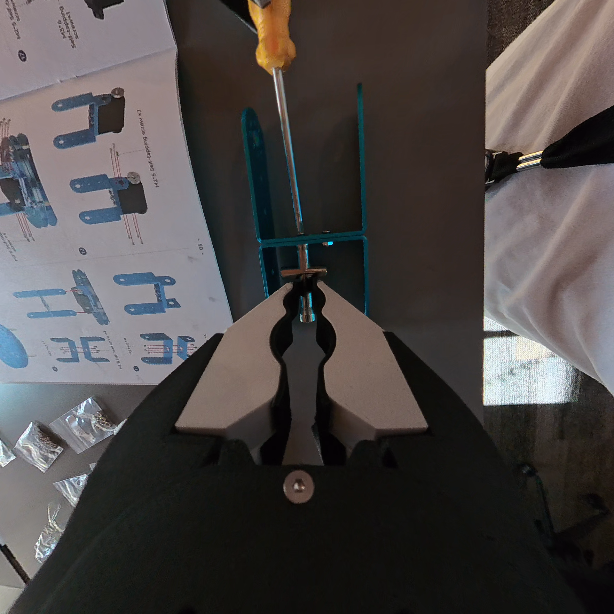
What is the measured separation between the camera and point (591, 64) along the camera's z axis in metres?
0.132

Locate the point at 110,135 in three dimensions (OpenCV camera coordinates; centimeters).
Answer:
(-11.2, -9.8, 14.7)

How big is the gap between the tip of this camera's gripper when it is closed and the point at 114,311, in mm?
151

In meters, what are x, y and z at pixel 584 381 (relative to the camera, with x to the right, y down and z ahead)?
(1.357, 0.363, 1.259)

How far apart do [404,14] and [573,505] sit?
236.8cm

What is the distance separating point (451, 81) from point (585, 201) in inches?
4.08

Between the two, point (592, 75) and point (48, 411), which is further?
point (48, 411)

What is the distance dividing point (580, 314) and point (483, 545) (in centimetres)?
20.3

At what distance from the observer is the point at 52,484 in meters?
0.286

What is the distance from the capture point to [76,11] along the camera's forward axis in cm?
13.8

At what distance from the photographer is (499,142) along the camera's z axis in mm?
187

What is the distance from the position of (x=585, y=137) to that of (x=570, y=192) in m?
0.029

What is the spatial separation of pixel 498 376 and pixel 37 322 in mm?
1687

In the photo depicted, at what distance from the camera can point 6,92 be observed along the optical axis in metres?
0.159

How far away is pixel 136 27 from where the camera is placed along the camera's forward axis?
136mm

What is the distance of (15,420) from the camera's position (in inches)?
10.30

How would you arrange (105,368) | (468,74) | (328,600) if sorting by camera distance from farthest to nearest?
1. (105,368)
2. (468,74)
3. (328,600)

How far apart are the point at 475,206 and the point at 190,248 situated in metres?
0.165

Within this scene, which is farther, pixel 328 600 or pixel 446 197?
pixel 446 197

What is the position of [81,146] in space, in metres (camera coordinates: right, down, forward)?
(-0.132, -0.094, 0.151)

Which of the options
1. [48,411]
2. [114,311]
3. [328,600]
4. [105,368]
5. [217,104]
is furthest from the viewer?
[48,411]

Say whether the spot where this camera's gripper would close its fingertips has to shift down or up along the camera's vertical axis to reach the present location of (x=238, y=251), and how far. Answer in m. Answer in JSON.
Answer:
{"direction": "up", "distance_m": 0.021}

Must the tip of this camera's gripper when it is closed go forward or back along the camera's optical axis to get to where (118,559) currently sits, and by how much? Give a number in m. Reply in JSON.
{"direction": "back", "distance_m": 0.111}

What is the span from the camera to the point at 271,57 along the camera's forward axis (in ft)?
0.365

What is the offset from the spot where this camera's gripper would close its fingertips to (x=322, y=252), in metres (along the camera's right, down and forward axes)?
(0.010, -0.018, 0.003)

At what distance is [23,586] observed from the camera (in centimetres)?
38.1

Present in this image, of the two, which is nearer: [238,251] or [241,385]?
[241,385]
